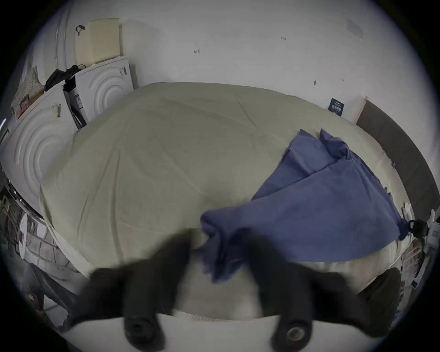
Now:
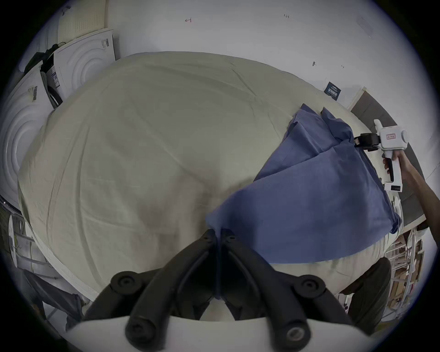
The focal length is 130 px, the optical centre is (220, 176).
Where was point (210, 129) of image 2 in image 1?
[218, 161]
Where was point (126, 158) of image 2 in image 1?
[154, 181]
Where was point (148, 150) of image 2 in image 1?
[171, 177]
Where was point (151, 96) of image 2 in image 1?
[171, 132]
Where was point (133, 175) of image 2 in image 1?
[161, 195]
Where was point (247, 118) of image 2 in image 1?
[248, 150]
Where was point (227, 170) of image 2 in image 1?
[229, 192]
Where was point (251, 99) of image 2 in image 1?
[252, 132]
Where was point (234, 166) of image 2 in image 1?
[235, 189]
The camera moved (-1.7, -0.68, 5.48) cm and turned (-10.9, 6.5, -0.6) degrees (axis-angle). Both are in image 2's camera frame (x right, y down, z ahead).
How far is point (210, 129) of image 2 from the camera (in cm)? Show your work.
In image 1: (218, 161)
Lens distortion: small
Corrected for the turn = (218, 161) rotated by (10.9, -6.5, 0.6) degrees = (203, 135)
Parallax in x = 203 - 210 = -7 px, too small to triangulate
Estimated depth ≈ 18.0 cm
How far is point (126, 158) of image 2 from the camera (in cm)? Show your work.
In image 1: (154, 181)
Lens distortion: too large to triangulate
Estimated depth ≈ 14.0 cm
